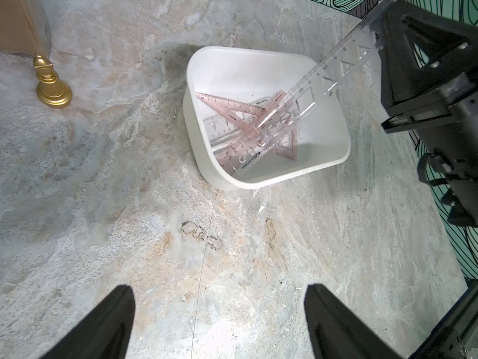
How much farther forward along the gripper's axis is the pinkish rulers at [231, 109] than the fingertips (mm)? Estimated 262 millimeters.
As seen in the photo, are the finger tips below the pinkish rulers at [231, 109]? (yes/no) Yes.
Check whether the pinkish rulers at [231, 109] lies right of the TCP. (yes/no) yes
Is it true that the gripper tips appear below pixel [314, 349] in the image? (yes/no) No.
